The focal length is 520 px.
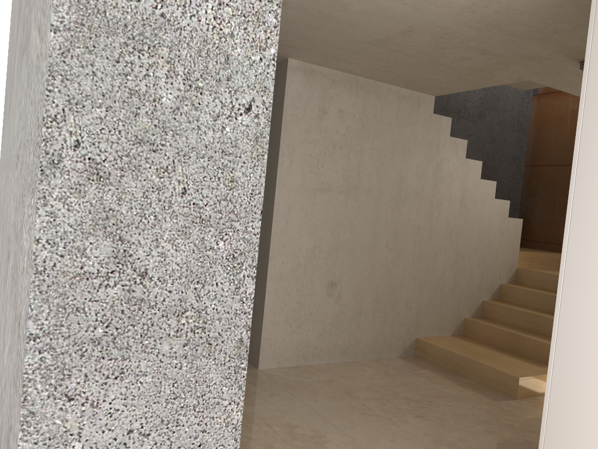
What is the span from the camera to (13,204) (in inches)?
33.4

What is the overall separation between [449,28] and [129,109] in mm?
3070

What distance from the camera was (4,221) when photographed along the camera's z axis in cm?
130

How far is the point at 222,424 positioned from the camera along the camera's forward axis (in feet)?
1.68

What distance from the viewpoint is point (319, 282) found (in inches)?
174

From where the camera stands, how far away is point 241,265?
0.51m

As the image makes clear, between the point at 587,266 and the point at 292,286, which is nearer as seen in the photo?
the point at 587,266

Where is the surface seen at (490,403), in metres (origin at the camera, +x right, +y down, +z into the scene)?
(1.46, 1.36, 3.94)

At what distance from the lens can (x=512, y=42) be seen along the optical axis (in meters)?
3.24

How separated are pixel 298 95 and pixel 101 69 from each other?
384cm

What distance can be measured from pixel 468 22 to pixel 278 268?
226 cm

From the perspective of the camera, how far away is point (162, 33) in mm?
451

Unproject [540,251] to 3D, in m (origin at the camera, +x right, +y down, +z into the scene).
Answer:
(2.95, 0.32, 6.32)

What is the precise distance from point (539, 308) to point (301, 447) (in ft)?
10.9

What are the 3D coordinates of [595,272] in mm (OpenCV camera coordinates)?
(1154, 185, 2013)

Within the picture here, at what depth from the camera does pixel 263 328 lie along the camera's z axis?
164 inches

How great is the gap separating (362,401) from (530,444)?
3.62 ft

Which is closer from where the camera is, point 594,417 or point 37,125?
point 37,125

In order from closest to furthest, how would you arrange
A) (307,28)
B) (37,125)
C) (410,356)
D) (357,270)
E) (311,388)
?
(37,125) < (307,28) < (311,388) < (357,270) < (410,356)

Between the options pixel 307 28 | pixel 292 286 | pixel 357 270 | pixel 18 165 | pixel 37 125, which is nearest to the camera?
pixel 37 125

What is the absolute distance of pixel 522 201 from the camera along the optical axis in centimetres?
687

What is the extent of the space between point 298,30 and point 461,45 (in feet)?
3.53

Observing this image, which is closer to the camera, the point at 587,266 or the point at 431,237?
the point at 587,266
